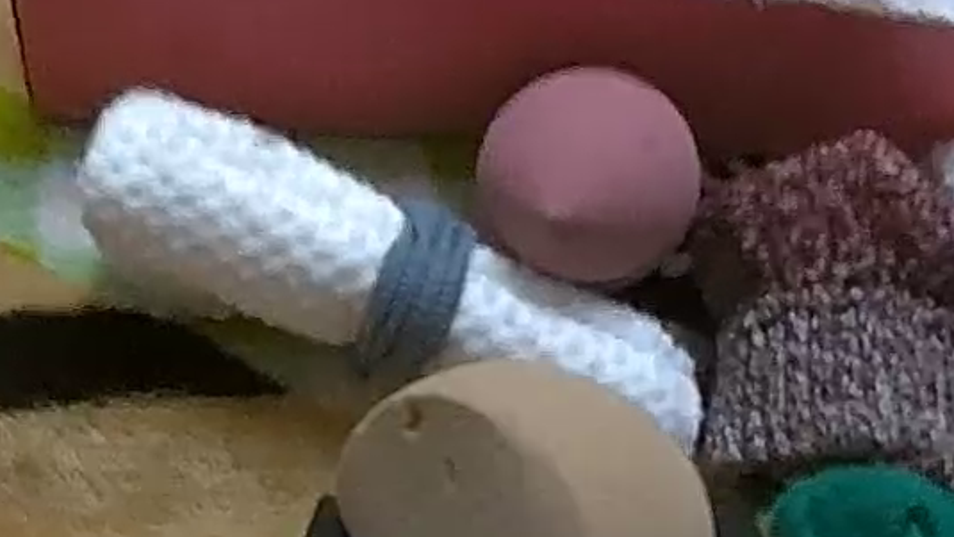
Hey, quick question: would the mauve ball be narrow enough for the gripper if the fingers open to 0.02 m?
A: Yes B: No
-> B
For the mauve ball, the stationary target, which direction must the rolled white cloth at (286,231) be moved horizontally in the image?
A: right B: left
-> A
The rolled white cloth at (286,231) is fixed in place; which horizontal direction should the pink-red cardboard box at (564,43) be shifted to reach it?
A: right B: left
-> B
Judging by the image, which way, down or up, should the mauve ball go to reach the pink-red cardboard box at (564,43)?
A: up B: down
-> A
